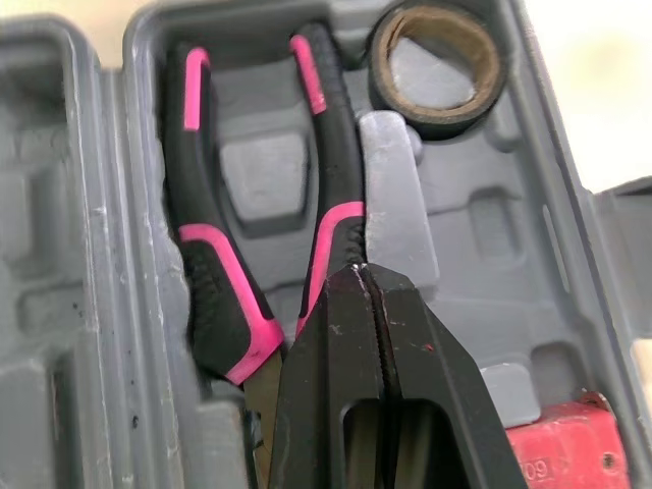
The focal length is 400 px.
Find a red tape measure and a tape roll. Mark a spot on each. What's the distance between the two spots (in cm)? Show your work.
Red tape measure: pixel (571, 454), depth ≈ 9.8 cm
Tape roll: pixel (439, 65), depth ≈ 12.2 cm
Offset in the image plane ≈ 10.9 cm
Depth offset = 12.2 - 9.8 = 2.4 cm
Straight-line distance = √(offset in the image plane² + depth offset²) = √(10.9² + 2.4²) = 11.2 cm
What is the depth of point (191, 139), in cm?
11.2
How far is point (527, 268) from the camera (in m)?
0.112
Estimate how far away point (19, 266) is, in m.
0.112
